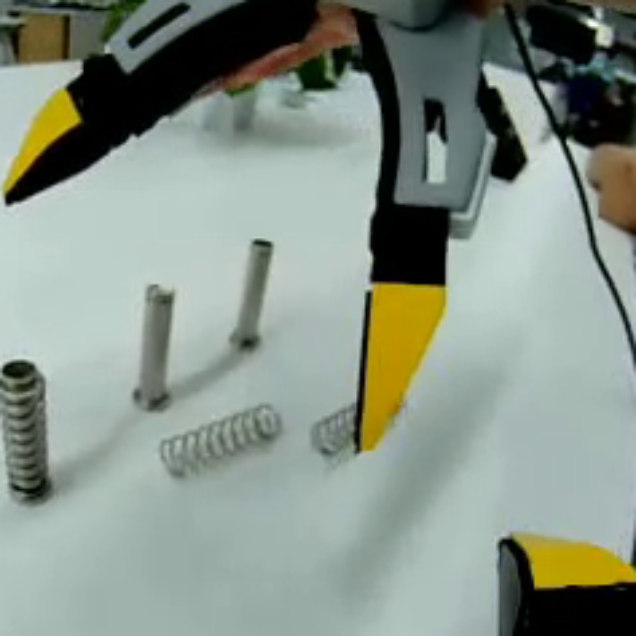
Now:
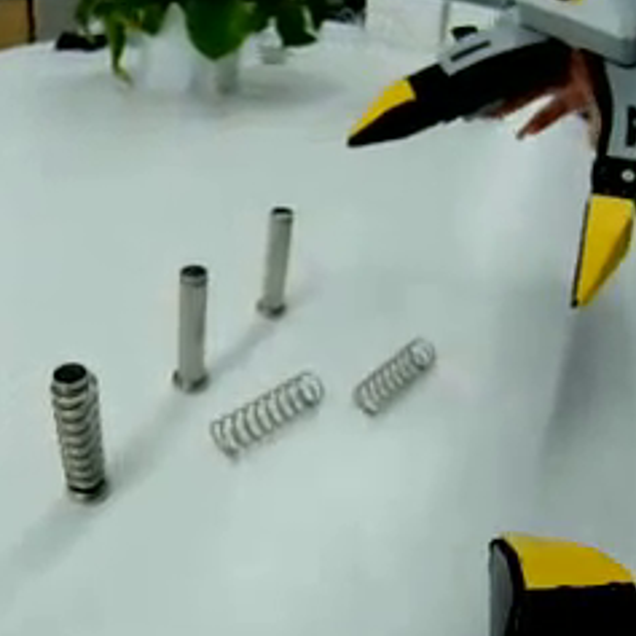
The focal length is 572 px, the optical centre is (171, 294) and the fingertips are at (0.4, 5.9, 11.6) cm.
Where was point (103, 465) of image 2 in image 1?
[46, 466]
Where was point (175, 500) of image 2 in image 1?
[120, 515]
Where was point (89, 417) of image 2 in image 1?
[35, 414]
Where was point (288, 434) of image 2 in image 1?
[240, 464]
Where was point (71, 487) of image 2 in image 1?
[13, 485]
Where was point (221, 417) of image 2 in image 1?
[172, 437]
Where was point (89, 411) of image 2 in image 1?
[35, 409]
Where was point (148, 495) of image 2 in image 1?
[93, 506]
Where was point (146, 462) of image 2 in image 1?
[94, 473]
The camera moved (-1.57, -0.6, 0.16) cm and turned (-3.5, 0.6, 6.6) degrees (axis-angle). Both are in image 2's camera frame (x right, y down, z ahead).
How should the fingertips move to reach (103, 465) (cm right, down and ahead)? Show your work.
Match in image 1: (46, 466)
Lens distortion: small
Without the rotation = (46, 466) rotated by (3.5, -0.6, -6.6) degrees = (60, 442)
Disparity in x = 60 − 103 = -43 px
Pixels from centre = 60 − 171 = -111 px
Depth = (focal length × move right − pixels from centre × move ahead) / disparity = (572 × (-1.57) − (-111) × 0.16) / (-43) = (-898.04 − (-17.76)) / (-43) = -880.28 / (-43) = 20.5 cm
Right of the camera ≈ -2.5 cm
Down from the camera ≈ 6.4 cm
From the fingertips = (right, down, depth) − fingertips = (-2.5, 6.4, 20.5) − (0.4, 5.9, 11.6) = (-2.9, 0.5, 8.9) cm
Would closing now pinch that exact spot? no
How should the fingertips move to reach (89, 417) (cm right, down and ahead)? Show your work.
Match in image 1: (35, 414)
Lens distortion: small
Without the rotation = (35, 414) rotated by (3.5, -0.6, -6.6) degrees = (43, 393)
Disparity in x = 43 − 89 = -46 px
Pixels from centre = 43 − 171 = -128 px
Depth = (focal length × move right − pixels from centre × move ahead) / disparity = (572 × (-1.57) − (-128) × 0.16) / (-46) = (-898.04 − (-20.48)) / (-46) = -877.56 / (-46) = 19.1 cm
Right of the camera = (x − centre x) × depth / focal length = (89 − 171) × 19.1 / 572 = -2.7 cm
Down from the camera = (y − centre y) × depth / focal length = (417 − 294) × 19.1 / 572 = 4.1 cm
From the fingertips = (right, down, depth) − fingertips = (-2.7, 4.1, 19.1) − (0.4, 5.9, 11.6) = (-3.1, -1.8, 7.5) cm
Would closing now pinch that exact spot? no
